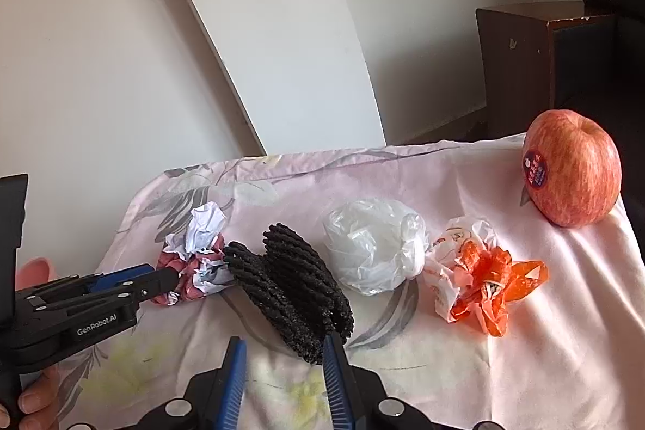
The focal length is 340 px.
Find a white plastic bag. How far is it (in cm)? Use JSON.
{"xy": [375, 254], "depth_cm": 17.4}
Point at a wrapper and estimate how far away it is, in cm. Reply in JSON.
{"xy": [198, 259], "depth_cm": 24.5}
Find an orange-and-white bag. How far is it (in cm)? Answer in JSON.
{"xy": [478, 281], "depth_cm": 14.8}
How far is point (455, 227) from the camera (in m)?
0.17
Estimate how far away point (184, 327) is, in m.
0.25
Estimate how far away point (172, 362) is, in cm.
22.8
